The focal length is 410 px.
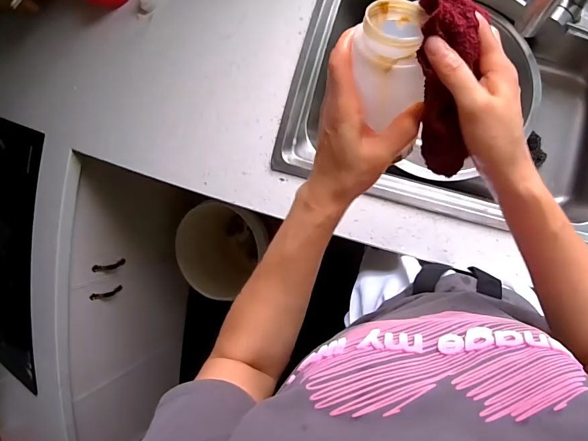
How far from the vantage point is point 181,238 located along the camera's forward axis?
1.260 metres

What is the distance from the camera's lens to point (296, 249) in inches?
14.09

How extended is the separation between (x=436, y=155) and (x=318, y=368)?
179 mm

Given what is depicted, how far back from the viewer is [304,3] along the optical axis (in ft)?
2.046

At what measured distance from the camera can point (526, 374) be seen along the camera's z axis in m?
0.209

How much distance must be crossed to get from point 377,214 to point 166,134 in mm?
409

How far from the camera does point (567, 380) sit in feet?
0.639

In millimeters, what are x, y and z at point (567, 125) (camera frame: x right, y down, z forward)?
(516, -179, 643)

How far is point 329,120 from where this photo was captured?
1.019 feet

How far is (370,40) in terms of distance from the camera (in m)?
0.260

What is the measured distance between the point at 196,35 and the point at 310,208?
51.4cm

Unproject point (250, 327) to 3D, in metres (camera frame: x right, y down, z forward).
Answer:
(-0.043, 0.100, 0.378)

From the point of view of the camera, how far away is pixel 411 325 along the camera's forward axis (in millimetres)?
276

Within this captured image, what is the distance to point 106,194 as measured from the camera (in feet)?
3.269

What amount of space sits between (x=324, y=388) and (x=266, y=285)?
150 millimetres

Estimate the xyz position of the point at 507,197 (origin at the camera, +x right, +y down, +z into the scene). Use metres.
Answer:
(0.156, -0.016, 0.274)
